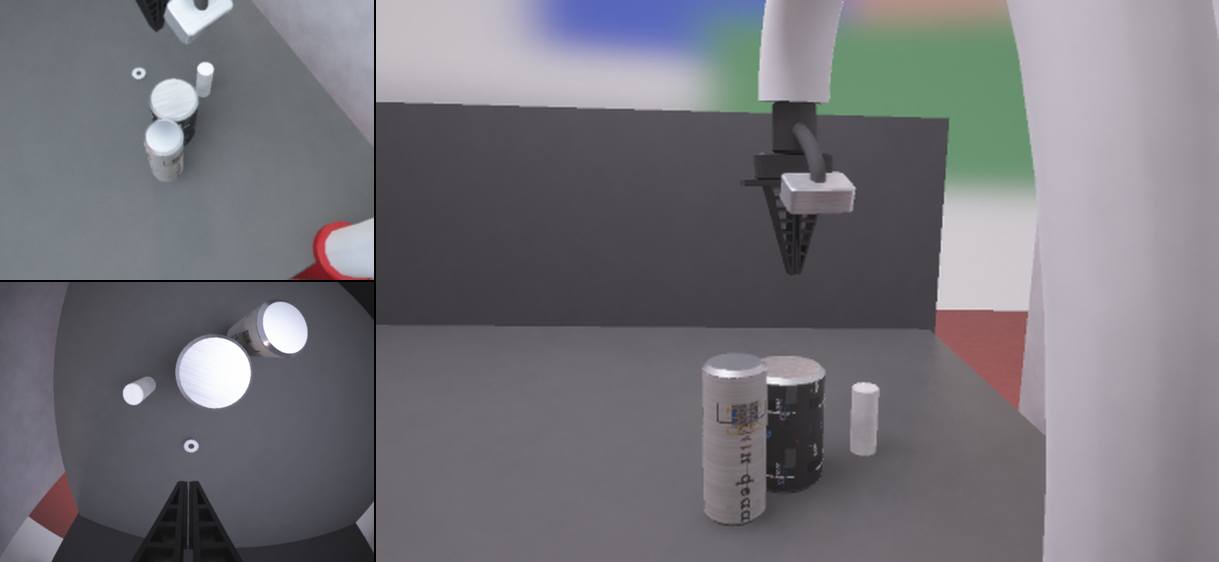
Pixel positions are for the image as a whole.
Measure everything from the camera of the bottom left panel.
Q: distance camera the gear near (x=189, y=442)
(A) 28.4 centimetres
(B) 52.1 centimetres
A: (A)
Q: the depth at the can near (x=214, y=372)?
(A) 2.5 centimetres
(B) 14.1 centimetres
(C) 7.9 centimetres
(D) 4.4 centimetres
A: (B)
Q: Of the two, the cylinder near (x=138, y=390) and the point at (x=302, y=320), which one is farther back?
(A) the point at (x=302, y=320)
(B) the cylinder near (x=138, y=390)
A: (B)
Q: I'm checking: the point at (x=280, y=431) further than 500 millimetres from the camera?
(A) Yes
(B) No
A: (B)
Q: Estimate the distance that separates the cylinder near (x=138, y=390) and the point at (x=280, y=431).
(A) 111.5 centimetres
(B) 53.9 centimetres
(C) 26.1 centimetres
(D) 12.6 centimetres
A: (C)
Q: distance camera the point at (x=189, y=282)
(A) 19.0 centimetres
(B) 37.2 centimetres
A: (A)
